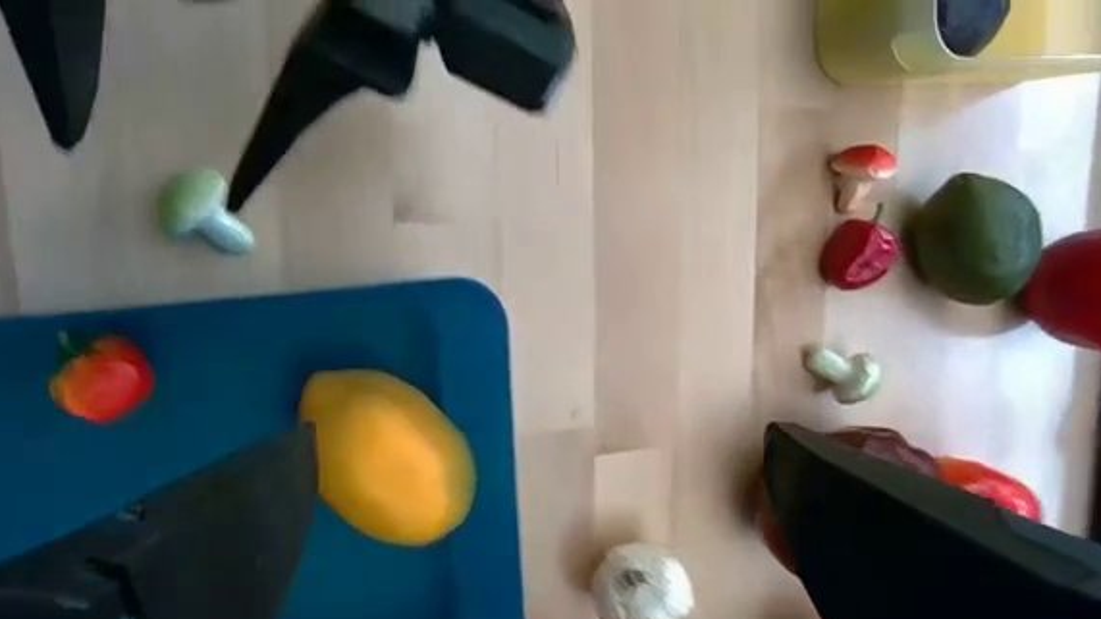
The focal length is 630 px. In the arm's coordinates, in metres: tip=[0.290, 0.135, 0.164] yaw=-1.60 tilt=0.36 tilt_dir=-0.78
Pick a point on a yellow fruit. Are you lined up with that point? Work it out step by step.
Yellow fruit: at (384, 457)
Where the gripper would land: (413, 350)
Offset right in the image ≈ -0.017 m
Offset up in the image ≈ -0.034 m
Image right, in the arm's axes = (cos(yaw), sin(yaw)) = (cos(-1.60), sin(-1.60)) = (-0.029, -1.000)
Image up, in the arm's axes = (-sin(yaw), cos(yaw)) = (1.000, -0.029)
Move = offset right · image right + offset up · image up = -0.017 · (-0.029, -1.000) + (-0.034) · (1.000, -0.029) = (-0.034, 0.018) m
New position = tip + move = (0.290, 0.135) + (-0.034, 0.018) = (0.256, 0.153) m
Distance to move = √((-0.034)² + 0.018²) = 0.038 m
Lined up (within 0.02 m)? 0.038 ≥ 0.02, so no
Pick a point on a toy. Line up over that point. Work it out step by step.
Toy: at (201, 209)
Where the gripper would land: (413, 350)
Offset right in the image ≈ -0.081 m
Offset up in the image ≈ 0.056 m
Image right, in the arm's axes = (cos(yaw), sin(yaw)) = (cos(-1.60), sin(-1.60)) = (-0.029, -1.000)
Image up, in the arm's axes = (-sin(yaw), cos(yaw)) = (1.000, -0.029)
Move = offset right · image right + offset up · image up = -0.081 · (-0.029, -1.000) + 0.056 · (1.000, -0.029) = (0.058, 0.079) m
New position = tip + move = (0.290, 0.135) + (0.058, 0.079) = (0.348, 0.214) m
Distance to move = √(0.058² + 0.079²) = 0.098 m
Lined up before the move (within 0.02 m)? 0.098 ≥ 0.02, so no
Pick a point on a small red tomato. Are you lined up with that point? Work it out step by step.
Small red tomato: at (99, 376)
Where the gripper would land: (413, 350)
Offset right in the image ≈ -0.116 m
Offset up in the image ≈ -0.003 m
Image right, in the arm's axes = (cos(yaw), sin(yaw)) = (cos(-1.60), sin(-1.60)) = (-0.029, -1.000)
Image up, in the arm's axes = (-sin(yaw), cos(yaw)) = (1.000, -0.029)
Move = offset right · image right + offset up · image up = -0.116 · (-0.029, -1.000) + (-0.003) · (1.000, -0.029) = (0.000, 0.116) m
New position = tip + move = (0.290, 0.135) + (0.000, 0.116) = (0.290, 0.251) m
Distance to move = √(0.000² + 0.116²) = 0.116 m
Lined up (within 0.02 m)? 0.116 ≥ 0.02, so no
